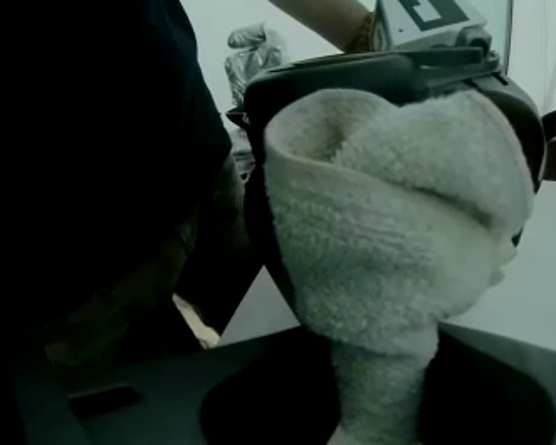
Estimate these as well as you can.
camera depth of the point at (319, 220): 7 centimetres
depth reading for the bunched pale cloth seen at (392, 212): 6 centimetres
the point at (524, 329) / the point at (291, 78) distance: 27 centimetres
